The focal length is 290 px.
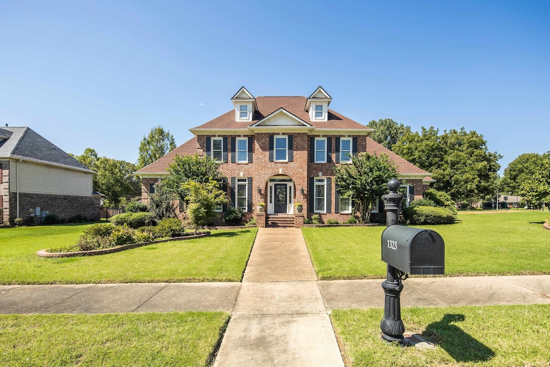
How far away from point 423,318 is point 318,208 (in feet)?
50.7

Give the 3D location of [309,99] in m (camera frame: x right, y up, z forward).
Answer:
(2.45, 6.06, 20.67)

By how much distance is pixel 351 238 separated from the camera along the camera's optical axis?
42.2 feet

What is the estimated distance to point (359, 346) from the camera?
3.57m

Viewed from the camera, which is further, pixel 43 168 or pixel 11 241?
pixel 43 168

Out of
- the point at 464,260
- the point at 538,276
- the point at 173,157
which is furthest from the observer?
the point at 173,157

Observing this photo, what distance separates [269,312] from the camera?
15.8ft

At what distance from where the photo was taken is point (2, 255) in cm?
970

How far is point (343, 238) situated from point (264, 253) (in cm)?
443

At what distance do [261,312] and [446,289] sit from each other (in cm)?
380

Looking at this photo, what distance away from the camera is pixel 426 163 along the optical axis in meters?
40.0

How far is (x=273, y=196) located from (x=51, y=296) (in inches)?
594

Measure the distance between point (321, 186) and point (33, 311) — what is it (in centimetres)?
1681

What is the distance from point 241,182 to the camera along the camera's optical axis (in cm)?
1980

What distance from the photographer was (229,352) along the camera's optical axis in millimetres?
3545

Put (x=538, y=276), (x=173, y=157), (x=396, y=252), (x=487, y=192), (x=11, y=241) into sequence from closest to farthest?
(x=396, y=252) → (x=538, y=276) → (x=11, y=241) → (x=173, y=157) → (x=487, y=192)

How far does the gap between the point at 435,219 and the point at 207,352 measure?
19171mm

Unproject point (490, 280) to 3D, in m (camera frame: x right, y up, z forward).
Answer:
(4.78, -2.15, 6.38)

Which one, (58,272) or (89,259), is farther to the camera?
(89,259)

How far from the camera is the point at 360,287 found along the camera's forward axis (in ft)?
19.9

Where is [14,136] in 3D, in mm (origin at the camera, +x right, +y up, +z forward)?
(-21835, 3921, 24125)

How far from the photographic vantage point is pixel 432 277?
672 cm
